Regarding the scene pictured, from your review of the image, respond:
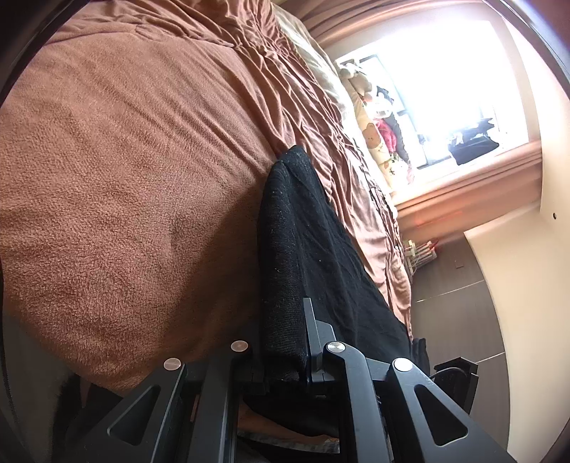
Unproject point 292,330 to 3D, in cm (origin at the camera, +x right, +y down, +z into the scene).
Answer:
(0.3, 3.4, 8.4)

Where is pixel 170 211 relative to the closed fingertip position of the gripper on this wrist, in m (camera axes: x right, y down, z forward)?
(-0.078, -0.059, 0.001)

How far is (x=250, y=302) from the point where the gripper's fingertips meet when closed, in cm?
4.5

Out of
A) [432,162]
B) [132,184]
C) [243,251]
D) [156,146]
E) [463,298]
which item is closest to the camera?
[132,184]

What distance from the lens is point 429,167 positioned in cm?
207.3

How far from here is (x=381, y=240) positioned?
0.72 meters

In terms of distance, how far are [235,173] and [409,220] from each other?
72.86 inches

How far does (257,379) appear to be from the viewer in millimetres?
68

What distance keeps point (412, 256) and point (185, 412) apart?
1.88 metres

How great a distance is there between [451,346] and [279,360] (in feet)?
6.01

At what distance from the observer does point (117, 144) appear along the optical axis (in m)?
0.10

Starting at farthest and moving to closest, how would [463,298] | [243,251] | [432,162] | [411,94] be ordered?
[432,162] → [411,94] → [463,298] → [243,251]

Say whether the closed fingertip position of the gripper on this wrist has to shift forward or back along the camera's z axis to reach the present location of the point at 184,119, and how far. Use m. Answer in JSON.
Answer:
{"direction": "forward", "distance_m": 0.033}

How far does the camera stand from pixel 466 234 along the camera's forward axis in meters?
1.68

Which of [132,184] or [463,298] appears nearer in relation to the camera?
[132,184]

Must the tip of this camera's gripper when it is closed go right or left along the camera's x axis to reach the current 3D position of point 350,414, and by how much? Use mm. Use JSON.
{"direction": "right", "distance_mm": 19}

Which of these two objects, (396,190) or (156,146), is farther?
(396,190)

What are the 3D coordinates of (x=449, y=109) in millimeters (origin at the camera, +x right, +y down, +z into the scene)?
(1780, -1502, 1514)

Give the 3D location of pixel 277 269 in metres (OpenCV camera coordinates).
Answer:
(-0.004, 0.011, 0.112)

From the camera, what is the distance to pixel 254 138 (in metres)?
0.26

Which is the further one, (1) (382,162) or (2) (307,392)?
(1) (382,162)

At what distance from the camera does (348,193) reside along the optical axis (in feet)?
1.87

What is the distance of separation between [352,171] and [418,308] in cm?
152.7

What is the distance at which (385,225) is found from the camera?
0.84 m

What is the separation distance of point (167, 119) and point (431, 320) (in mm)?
1966

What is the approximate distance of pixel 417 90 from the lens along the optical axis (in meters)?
1.52

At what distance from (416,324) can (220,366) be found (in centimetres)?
191.2
